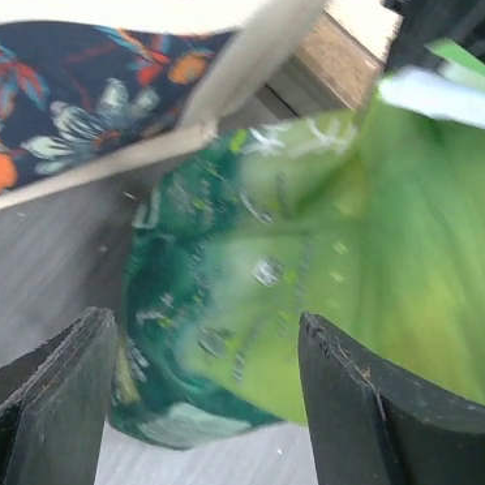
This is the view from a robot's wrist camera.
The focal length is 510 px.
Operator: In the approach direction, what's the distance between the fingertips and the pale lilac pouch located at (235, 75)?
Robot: This photo doesn't show any pale lilac pouch.
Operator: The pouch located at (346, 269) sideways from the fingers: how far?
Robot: 2.3 in to the right.
